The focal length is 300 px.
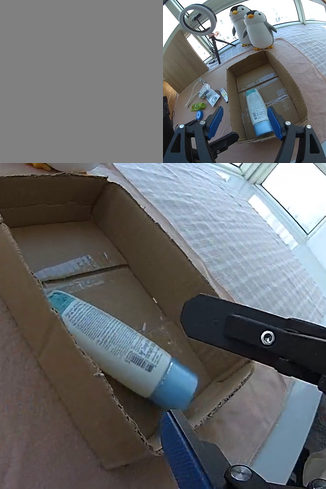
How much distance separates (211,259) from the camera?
50.9 cm

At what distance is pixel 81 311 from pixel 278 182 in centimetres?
157.8

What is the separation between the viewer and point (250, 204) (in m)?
1.027

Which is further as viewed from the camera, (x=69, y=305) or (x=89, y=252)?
(x=89, y=252)

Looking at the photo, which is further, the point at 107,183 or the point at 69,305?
the point at 107,183

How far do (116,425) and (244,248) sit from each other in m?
0.585

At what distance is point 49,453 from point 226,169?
138.5 cm

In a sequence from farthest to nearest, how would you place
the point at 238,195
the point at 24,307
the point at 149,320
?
the point at 238,195 → the point at 149,320 → the point at 24,307

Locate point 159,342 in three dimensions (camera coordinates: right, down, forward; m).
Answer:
(-0.003, 0.016, 0.301)

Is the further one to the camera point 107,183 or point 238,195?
point 238,195

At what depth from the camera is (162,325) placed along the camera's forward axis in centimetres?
31.7

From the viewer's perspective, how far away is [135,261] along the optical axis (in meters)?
0.339

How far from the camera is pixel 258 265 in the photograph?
65.2 centimetres

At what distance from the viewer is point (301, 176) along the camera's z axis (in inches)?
52.29

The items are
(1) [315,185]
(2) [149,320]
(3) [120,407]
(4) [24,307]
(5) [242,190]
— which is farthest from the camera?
(1) [315,185]

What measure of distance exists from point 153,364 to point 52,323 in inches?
3.41

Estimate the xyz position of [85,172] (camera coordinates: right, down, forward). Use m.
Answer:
(-0.109, -0.247, 0.428)

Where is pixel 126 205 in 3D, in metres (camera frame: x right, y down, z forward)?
(-0.037, -0.138, 0.326)

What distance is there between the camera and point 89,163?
39.8 centimetres

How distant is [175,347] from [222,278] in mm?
225

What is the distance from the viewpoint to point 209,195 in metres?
0.764

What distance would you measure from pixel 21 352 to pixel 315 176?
162.4 cm

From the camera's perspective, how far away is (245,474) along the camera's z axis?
8.0 cm
